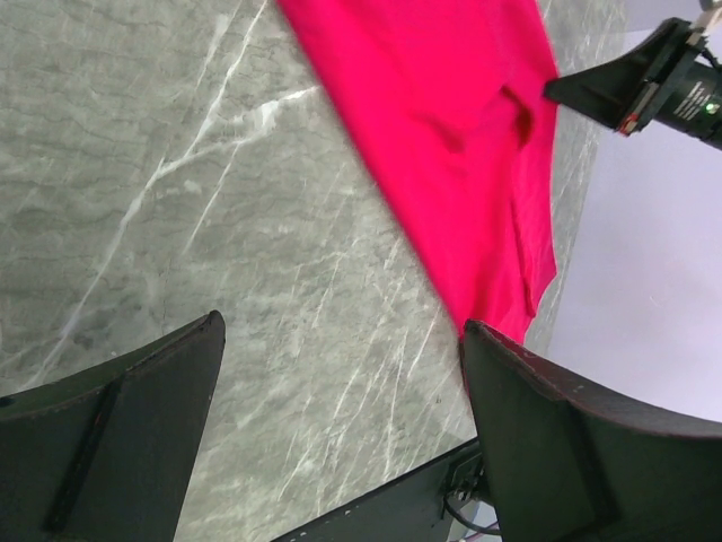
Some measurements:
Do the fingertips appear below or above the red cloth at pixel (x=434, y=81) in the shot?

The fingertips appear below the red cloth at pixel (x=434, y=81) in the shot.

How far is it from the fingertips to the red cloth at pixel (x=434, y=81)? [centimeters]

Distance is 23.9 cm.

